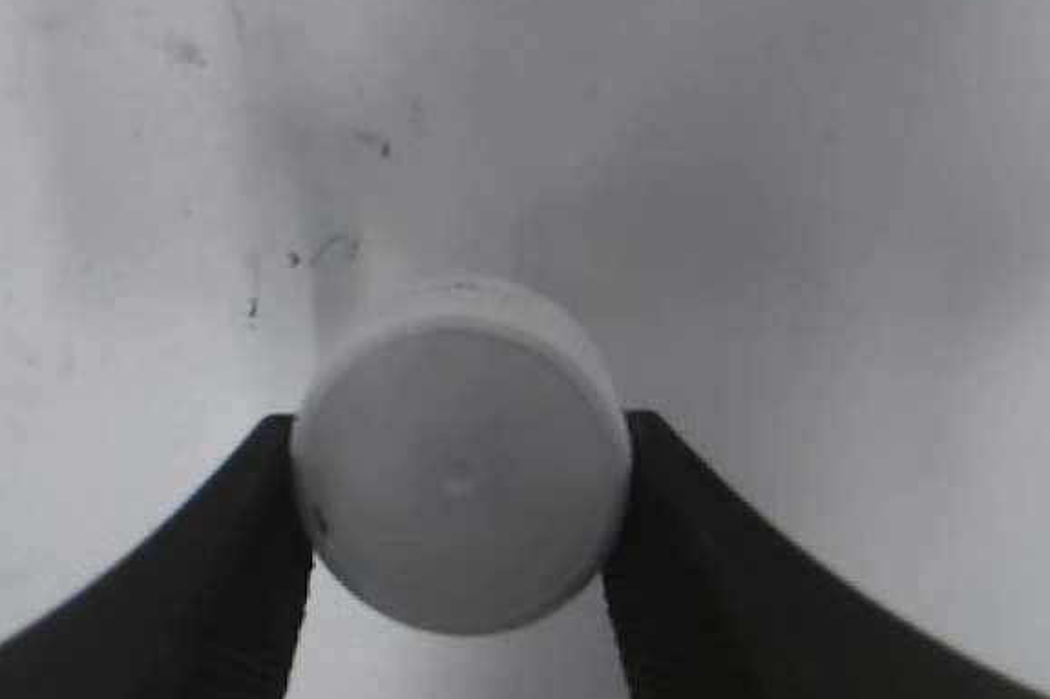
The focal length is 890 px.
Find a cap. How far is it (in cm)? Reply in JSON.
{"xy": [461, 457], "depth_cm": 10.3}
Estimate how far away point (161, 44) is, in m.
0.12
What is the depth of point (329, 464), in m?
0.10
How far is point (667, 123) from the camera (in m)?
0.12
